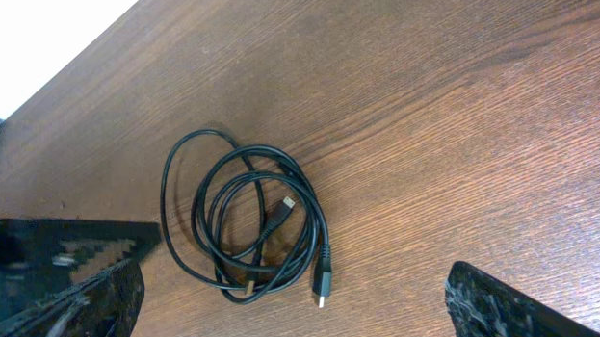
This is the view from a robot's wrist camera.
### I need the actual distance from the spot at column 246, row 159 to the spot at column 379, row 234, not the on-screen one. [meters] Format: JSON
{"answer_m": 0.163}

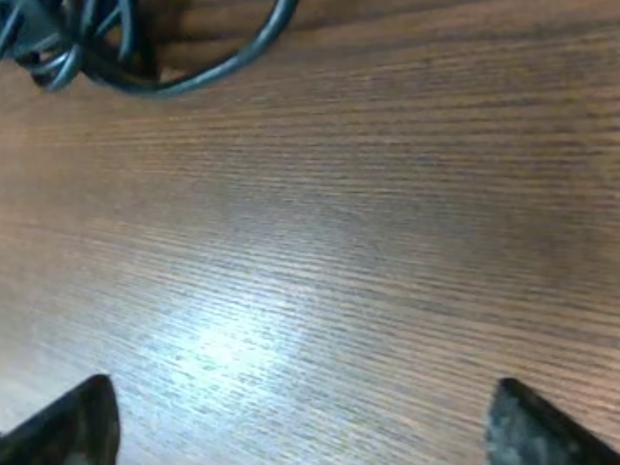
### I need the actual distance from the spot at column 152, row 77 to the spot at column 195, row 317, not the on-screen one. [meters] Format: JSON
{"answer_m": 0.095}

